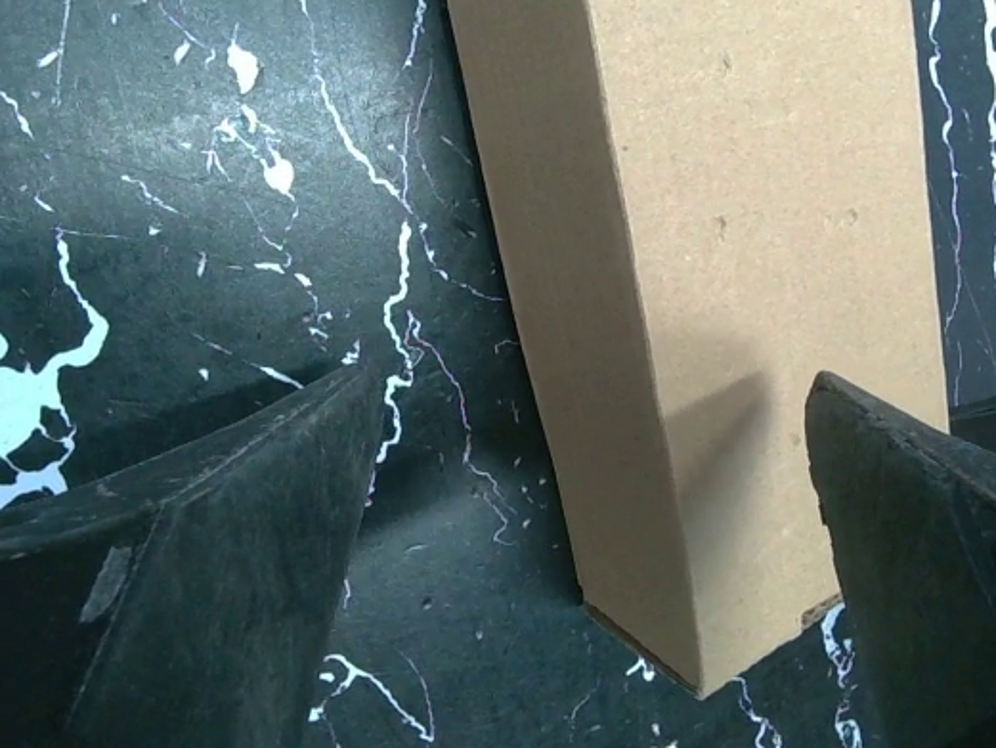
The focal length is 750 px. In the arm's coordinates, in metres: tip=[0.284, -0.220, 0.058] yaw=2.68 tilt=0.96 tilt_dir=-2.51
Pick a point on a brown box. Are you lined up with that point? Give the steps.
Brown box: at (681, 20)
Where the gripper would land, going straight down: (498, 363)
Offset right in the image ≈ 0.011 m
Offset up in the image ≈ 0.070 m
Image right, in the arm's axes = (cos(yaw), sin(yaw)) = (cos(2.68), sin(2.68)) = (-0.895, 0.445)
Image up, in the arm's axes = (-sin(yaw), cos(yaw)) = (-0.445, -0.895)
Move = offset right · image right + offset up · image up = 0.011 · (-0.895, 0.445) + 0.070 · (-0.445, -0.895) = (-0.041, -0.058) m
Goal = tip + move = (0.284, -0.220) + (-0.041, -0.058) = (0.243, -0.278) m
Length of the move = √((-0.041)² + (-0.058)²) = 0.071 m
Lined up (within 0.02 m)? 0.071 ≥ 0.02, so no
